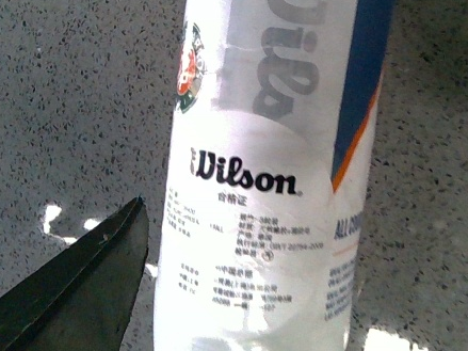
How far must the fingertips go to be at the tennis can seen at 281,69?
43 mm

